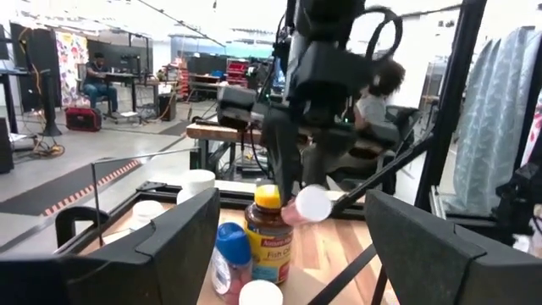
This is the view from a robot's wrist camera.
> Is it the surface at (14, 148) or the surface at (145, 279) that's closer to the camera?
The surface at (145, 279).
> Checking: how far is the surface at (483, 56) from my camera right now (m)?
2.71 m.
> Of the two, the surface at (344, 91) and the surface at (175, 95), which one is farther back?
The surface at (175, 95).
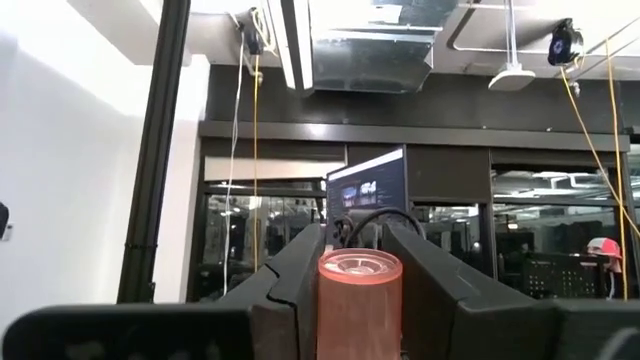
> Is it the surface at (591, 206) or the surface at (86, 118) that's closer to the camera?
The surface at (86, 118).
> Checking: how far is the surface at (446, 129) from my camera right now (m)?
3.50 m.
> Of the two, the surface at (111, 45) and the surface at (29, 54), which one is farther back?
The surface at (111, 45).
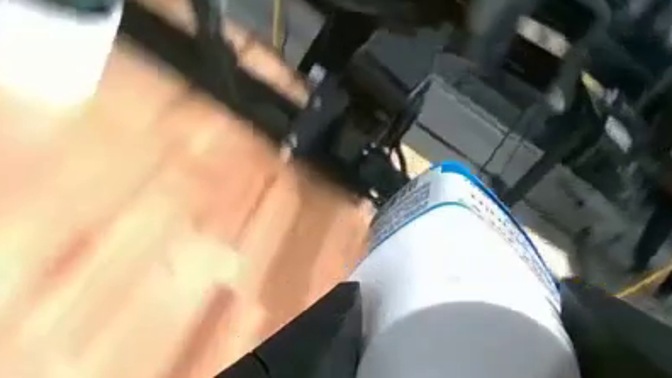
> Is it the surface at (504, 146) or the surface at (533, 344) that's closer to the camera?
The surface at (533, 344).
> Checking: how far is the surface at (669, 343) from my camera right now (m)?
0.07 m.
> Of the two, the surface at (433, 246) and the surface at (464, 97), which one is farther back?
The surface at (464, 97).
